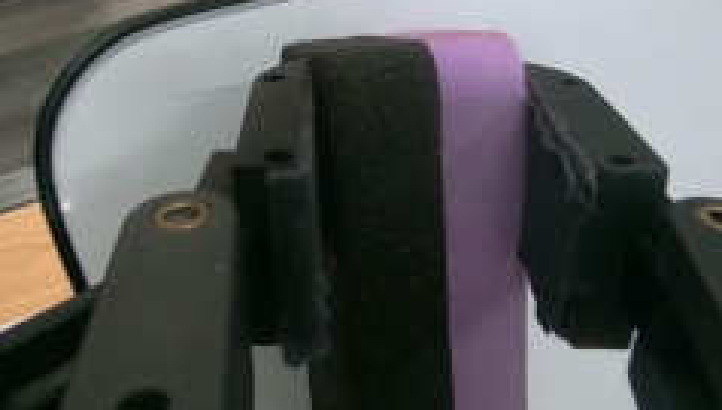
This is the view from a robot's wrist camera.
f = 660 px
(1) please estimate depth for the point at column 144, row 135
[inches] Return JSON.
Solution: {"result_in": 5.4}
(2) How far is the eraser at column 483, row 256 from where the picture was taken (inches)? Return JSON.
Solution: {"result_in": 4.3}
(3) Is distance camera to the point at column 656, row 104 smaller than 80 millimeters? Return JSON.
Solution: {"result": false}
